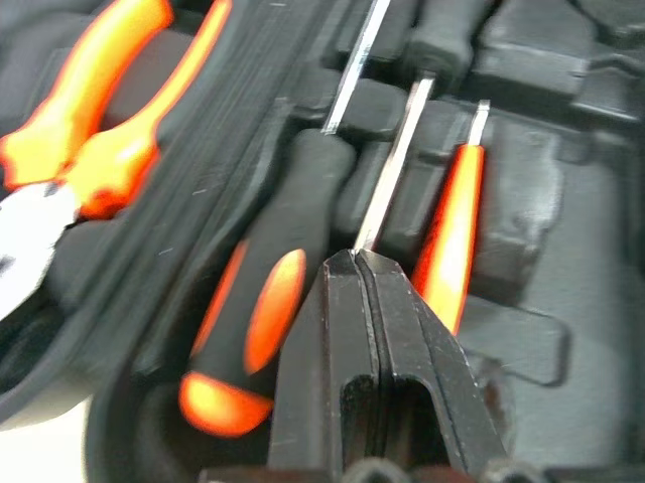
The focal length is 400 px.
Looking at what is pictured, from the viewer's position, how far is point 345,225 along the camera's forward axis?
10.5cm

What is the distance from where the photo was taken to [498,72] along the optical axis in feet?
0.42

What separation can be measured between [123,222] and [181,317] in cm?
2.8

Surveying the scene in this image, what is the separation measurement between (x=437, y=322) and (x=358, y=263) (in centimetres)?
2.8

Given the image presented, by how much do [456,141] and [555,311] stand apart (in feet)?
0.18

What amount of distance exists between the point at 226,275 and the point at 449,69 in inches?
3.74

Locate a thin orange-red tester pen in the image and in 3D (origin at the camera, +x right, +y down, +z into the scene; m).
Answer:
[448,236], at (0.031, -0.001, 0.099)

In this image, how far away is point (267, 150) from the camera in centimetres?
11.3

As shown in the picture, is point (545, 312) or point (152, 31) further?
point (152, 31)

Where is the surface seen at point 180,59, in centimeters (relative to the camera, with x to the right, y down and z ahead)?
(-4.9, -6.4, 13.8)

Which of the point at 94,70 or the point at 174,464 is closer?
the point at 174,464

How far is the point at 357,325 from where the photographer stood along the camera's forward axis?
0.214 ft

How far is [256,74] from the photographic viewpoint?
4.66 inches

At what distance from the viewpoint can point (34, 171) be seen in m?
0.11

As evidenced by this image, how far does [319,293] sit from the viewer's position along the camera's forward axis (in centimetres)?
8.0

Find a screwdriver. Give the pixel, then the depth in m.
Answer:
(267,303), 0.093 m

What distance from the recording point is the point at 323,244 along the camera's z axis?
102 mm

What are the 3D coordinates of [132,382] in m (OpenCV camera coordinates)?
(-0.042, 0.031, 0.088)

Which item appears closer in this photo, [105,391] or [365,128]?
[105,391]
